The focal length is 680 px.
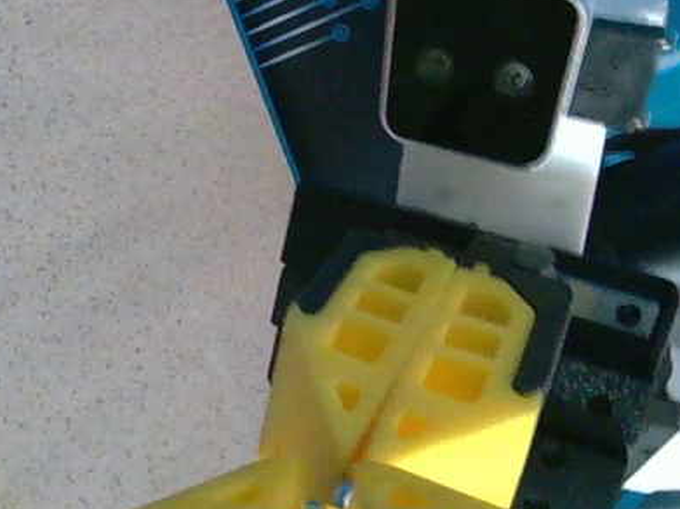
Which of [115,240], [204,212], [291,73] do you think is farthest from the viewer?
[291,73]

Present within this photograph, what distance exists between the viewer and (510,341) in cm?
13.2

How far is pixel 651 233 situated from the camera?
8.63 inches

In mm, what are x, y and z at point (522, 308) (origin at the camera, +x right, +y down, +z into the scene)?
(37, 11, 140)

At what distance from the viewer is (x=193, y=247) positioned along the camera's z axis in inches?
19.29

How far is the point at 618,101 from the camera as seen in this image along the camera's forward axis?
153mm

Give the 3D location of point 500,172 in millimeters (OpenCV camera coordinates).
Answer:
(41, -21, 175)

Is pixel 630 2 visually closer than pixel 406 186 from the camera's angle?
Yes

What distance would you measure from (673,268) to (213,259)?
0.354 metres

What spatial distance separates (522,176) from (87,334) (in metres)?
0.272

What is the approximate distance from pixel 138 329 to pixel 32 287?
83 millimetres

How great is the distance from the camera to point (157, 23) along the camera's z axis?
1.738 feet

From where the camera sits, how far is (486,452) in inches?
4.51

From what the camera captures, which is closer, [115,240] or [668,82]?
[115,240]

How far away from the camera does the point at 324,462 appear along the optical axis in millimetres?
110

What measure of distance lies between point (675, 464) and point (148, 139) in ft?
1.224

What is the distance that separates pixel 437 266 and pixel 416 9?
0.192 ft

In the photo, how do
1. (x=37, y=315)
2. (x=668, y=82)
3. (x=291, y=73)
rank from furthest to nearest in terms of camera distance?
(x=291, y=73)
(x=668, y=82)
(x=37, y=315)

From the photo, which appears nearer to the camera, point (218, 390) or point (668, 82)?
point (218, 390)

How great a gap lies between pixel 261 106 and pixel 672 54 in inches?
15.18

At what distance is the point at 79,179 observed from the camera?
39.2 cm

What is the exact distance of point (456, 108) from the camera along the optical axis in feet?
0.532

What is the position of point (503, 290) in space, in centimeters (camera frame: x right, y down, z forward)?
(3.4, 0.8, 14.5)
